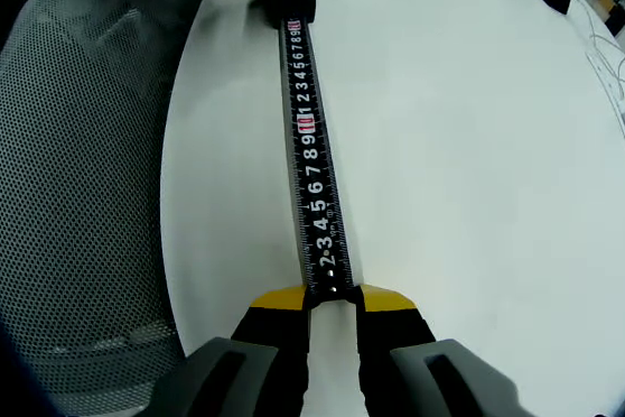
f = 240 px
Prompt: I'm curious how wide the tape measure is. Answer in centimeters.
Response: 2.5 cm

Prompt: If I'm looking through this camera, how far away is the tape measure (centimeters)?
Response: 12.6 cm

